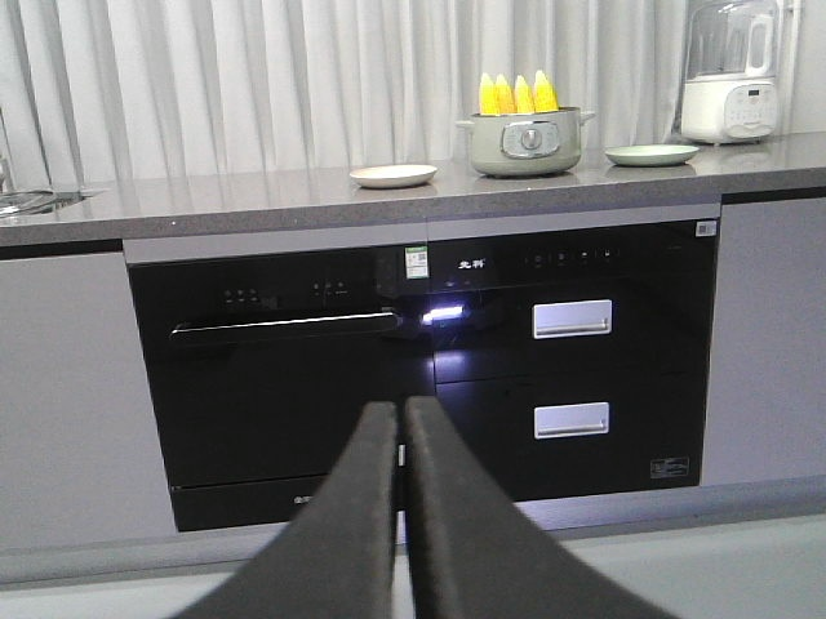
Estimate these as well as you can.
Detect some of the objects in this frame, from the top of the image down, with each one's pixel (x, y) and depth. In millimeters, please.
- yellow corn cob: [487, 88], 1454 mm
- white curtain: [92, 90], 1743 mm
- yellow corn cob: [505, 96], 1475 mm
- yellow corn cob: [545, 97], 1450 mm
- yellow corn cob: [524, 102], 1481 mm
- silver cooking pot: [515, 145], 1325 mm
- white shallow bowl: [645, 155], 1383 mm
- white shallow bowl: [403, 174], 1482 mm
- black built-in oven: [571, 361], 1363 mm

